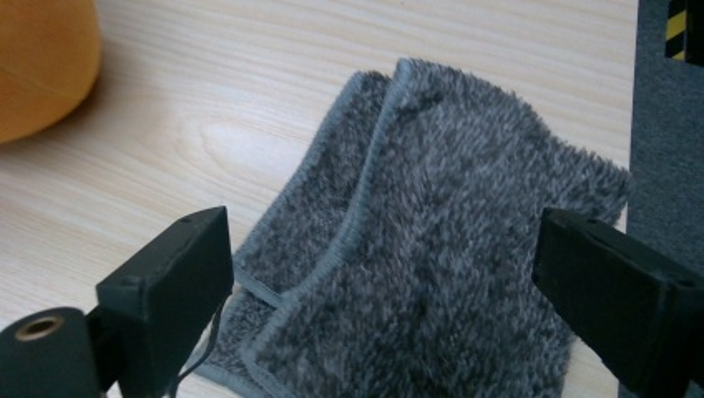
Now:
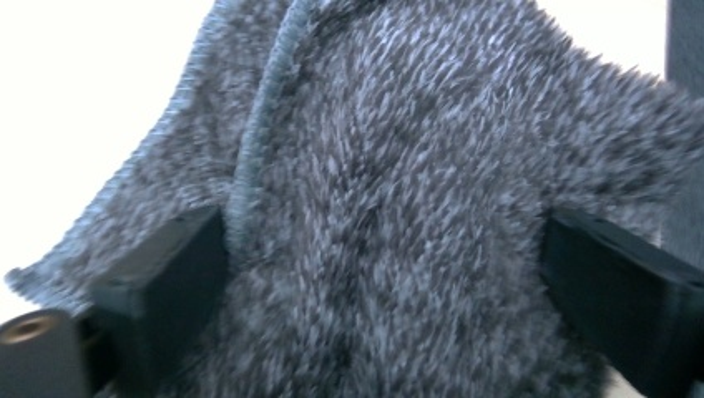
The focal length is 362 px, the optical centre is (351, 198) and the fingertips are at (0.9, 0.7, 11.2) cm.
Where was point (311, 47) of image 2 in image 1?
[394, 128]
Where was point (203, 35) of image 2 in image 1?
[327, 122]
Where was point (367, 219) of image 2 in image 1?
[434, 229]
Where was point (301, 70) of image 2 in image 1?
[389, 141]
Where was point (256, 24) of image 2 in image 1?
[359, 115]
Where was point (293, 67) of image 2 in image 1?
[385, 138]
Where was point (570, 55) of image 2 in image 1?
[548, 140]
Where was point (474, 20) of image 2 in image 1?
[495, 114]
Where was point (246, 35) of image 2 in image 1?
[354, 122]
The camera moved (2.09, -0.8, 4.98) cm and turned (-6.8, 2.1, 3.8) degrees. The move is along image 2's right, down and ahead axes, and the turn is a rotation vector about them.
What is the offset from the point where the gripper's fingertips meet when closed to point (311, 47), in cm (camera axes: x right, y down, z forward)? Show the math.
Match in image 1: (394, 128)
Lens distortion: small
Corrected for the turn = (394, 128) rotated by (6.8, -2.1, -3.8) degrees = (375, 80)
Parallax in x = 375 - 311 = 64 px
Pixels from centre = 375 - 351 = 24 px
Depth = (focal length * move right - pixels from centre * move ahead) / parallax = (362 * 2.09 - 24 * 4.98) / 64 = (756.58 - 119.52) / 64 = 637.06 / 64 = 10.0 cm
Right of the camera = (x - centre x) * depth / focal length = (311 - 351) * 10.0 / 362 = -1.1 cm
Down from the camera = (y - centre y) * depth / focal length = (47 - 198) * 10.0 / 362 = -4.2 cm
From the fingertips = (right, down, depth) - fingertips = (-1.1, -4.2, 10.0) - (0.9, 0.7, 11.2) = (-2.0, -4.9, -1.2) cm
Is that point where the fingertips would close? no
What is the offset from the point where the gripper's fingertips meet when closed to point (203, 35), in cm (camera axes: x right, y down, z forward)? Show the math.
Match in image 1: (327, 122)
Lens distortion: small
Corrected for the turn = (327, 122) rotated by (6.8, -2.1, -3.8) degrees = (306, 78)
Parallax in x = 306 - 203 = 103 px
Pixels from centre = 306 - 351 = -45 px
Depth = (focal length * move right - pixels from centre * move ahead) / parallax = (362 * 2.09 - (-45) * 4.98) / 103 = (756.58 - (-224.1)) / 103 = 980.68 / 103 = 9.5 cm
Right of the camera = (x - centre x) * depth / focal length = (203 - 351) * 9.5 / 362 = -3.9 cm
Down from the camera = (y - centre y) * depth / focal length = (35 - 198) * 9.5 / 362 = -4.3 cm
From the fingertips = (right, down, depth) - fingertips = (-3.9, -4.3, 9.5) - (0.9, 0.7, 11.2) = (-4.8, -5.0, -1.7) cm
Is that point where the fingertips would close? no
